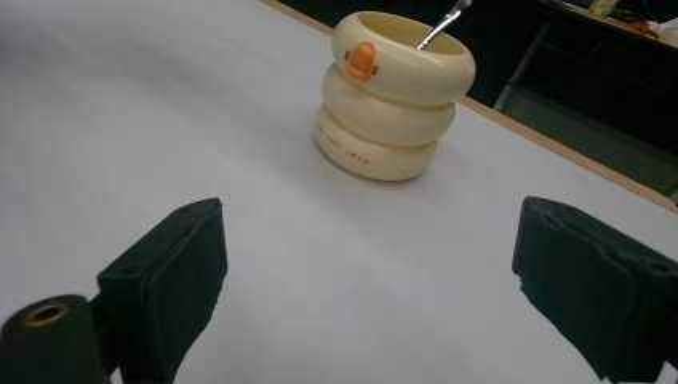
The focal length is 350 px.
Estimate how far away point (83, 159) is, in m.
0.213
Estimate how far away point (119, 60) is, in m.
0.316
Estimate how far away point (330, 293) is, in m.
0.184
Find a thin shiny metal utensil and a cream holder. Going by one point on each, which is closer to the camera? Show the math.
Thin shiny metal utensil: pixel (434, 32), depth ≈ 25.0 cm
Cream holder: pixel (394, 84), depth ≈ 21.4 cm
Comparison: 21.4 < 25.0
Closer: cream holder
